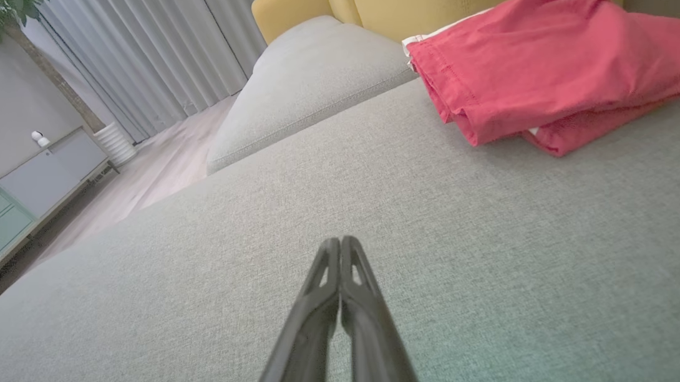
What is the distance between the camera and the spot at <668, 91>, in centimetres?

19.3 cm.

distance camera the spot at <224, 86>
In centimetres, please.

371.4 cm.

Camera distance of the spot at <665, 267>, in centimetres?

13.1 cm.

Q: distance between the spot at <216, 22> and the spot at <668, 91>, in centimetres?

395.1 cm.

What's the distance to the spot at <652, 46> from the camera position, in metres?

0.203 m.

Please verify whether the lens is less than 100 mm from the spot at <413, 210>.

No.

